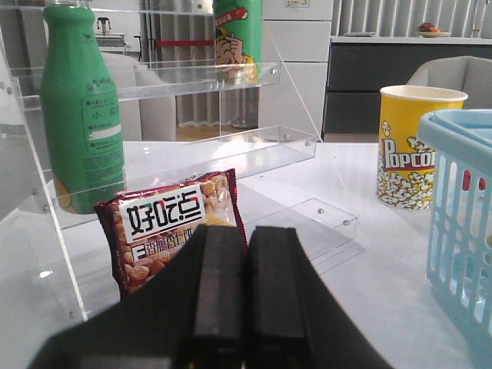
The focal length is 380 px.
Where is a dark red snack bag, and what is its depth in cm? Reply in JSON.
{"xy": [147, 224], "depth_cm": 33.6}
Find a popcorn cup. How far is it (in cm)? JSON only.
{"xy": [405, 159], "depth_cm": 57.0}
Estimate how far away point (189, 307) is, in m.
0.074
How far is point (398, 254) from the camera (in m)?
0.483
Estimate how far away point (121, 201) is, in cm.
32.5
